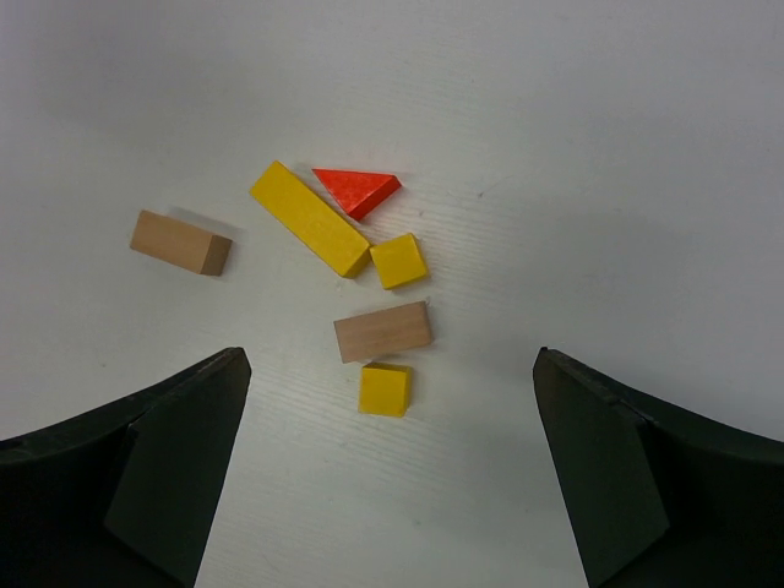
> Do you know how far the fingertips are from the red triangular wooden block near x=357, y=190?
0.138m
